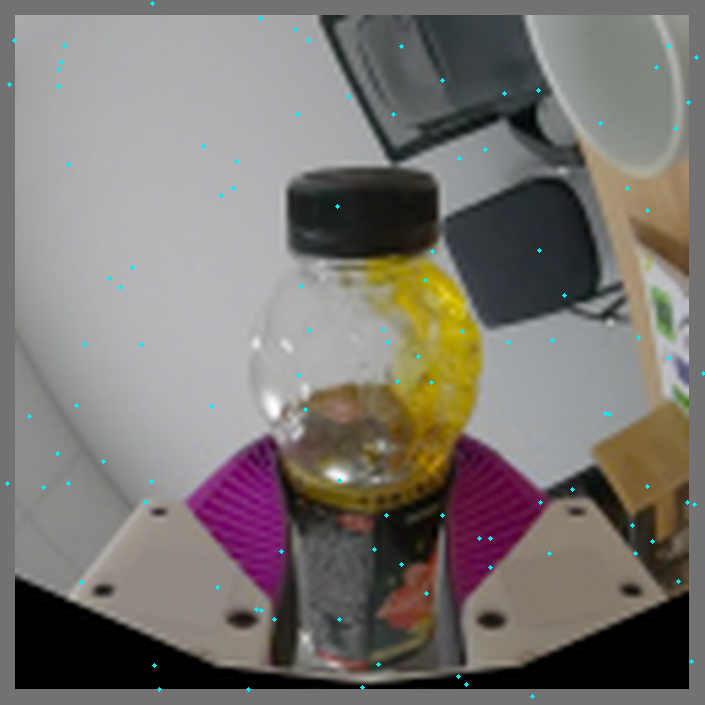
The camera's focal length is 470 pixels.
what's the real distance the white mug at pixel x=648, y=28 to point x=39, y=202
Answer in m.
Close to 1.98 meters.
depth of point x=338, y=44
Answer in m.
0.96 meters or so.
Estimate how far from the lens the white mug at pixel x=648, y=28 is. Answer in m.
The depth is 0.12 meters.
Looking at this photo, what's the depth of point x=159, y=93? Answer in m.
It's roughly 1.33 meters from the lens.
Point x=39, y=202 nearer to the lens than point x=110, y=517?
Yep
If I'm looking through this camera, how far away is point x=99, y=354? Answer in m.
I'd say 1.76 meters.
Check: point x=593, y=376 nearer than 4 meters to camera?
Yep
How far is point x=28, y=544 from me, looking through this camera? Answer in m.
Looks like 1.39 meters.
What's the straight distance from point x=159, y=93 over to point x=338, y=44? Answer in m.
~0.74 meters
